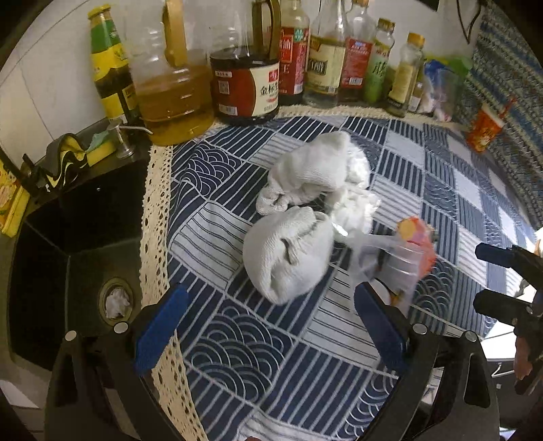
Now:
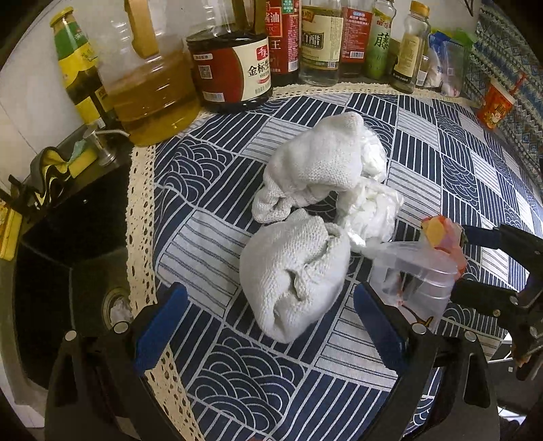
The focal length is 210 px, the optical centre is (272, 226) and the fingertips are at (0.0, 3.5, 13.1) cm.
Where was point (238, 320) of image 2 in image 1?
[238, 291]
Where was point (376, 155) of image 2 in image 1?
[360, 167]
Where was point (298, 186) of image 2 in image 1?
[294, 185]
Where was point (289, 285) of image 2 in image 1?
[284, 252]
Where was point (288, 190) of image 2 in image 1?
[286, 189]
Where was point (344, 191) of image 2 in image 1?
[331, 191]
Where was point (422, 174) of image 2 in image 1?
[404, 187]
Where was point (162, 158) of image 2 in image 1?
[179, 157]
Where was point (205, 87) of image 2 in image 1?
[221, 100]
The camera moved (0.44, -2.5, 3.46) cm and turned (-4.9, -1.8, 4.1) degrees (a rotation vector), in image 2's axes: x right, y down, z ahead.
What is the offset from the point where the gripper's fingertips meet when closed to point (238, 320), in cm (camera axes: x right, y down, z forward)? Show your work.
Same point in image 1: (238, 291)
Lens distortion: too large to triangulate
Depth ≈ 14.1 cm
Right of the camera ≈ -2.5 cm
Down from the camera ≈ 6.8 cm
Offset = (right, down, depth) − fingertips = (-2.5, 6.8, 14.1) − (0.0, 3.5, 13.1) = (-2.5, 3.3, 1.0) cm
If I closed now, would that point be between the fingertips? no
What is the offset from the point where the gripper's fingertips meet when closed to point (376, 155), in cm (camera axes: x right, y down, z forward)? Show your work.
Same point in image 1: (360, 167)
Lens distortion: too large to triangulate
Depth ≈ 15.4 cm
Right of the camera ≈ 8.7 cm
Down from the camera ≈ -6.0 cm
Offset = (right, down, depth) − fingertips = (8.7, -6.0, 15.4) − (0.0, 3.5, 13.1) = (8.7, -9.5, 2.3) cm
If I closed now, would that point be between the fingertips? no
